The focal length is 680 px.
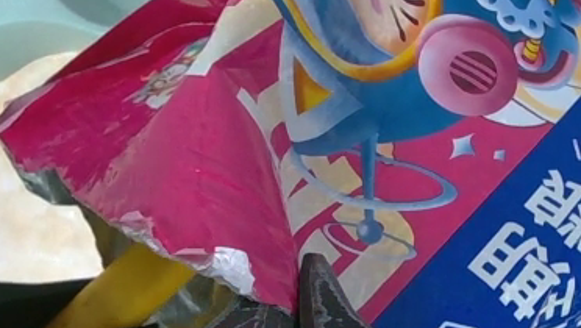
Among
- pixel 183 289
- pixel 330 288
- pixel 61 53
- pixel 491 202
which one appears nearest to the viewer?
pixel 330 288

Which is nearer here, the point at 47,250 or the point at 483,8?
the point at 483,8

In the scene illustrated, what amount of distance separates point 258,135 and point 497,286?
0.07 metres

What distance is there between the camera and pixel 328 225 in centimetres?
15.5

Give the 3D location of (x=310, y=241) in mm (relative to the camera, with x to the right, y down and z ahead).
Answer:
(4, 17, 151)

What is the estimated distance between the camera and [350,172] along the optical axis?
16.0 cm

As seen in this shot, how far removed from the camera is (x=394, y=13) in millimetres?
174

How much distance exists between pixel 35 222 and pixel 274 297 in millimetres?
417

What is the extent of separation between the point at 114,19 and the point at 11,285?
0.26 meters

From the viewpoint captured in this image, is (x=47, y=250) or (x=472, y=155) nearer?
(x=472, y=155)

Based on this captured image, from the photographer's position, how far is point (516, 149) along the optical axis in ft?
0.58

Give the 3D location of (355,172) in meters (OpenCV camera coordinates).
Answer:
(0.016, 0.002, 0.161)

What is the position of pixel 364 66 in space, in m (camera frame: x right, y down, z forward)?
(0.018, -0.024, 0.166)

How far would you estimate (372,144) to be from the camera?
0.17 m

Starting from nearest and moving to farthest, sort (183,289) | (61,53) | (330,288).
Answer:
(330,288) → (183,289) → (61,53)

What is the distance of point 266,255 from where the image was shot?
0.400 feet

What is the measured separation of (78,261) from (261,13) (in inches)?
14.88

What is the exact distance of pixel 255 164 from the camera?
0.432 feet

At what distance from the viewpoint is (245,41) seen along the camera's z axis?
0.14 metres

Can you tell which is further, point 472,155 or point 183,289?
point 183,289

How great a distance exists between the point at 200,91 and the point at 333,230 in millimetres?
45

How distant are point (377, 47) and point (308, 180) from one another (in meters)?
0.04

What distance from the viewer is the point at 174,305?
24.4cm
